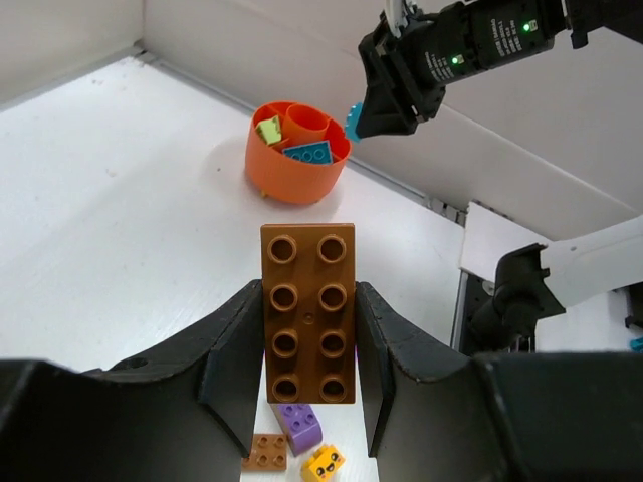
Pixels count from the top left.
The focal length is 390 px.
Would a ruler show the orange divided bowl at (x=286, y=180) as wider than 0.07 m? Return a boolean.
True
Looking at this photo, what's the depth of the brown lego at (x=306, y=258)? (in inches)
Roughly 5.5 in
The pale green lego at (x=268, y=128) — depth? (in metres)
Roughly 0.523 m
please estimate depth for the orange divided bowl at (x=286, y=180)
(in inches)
Roughly 21.6 in
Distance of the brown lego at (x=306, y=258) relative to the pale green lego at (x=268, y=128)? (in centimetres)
Roughly 42.2 cm
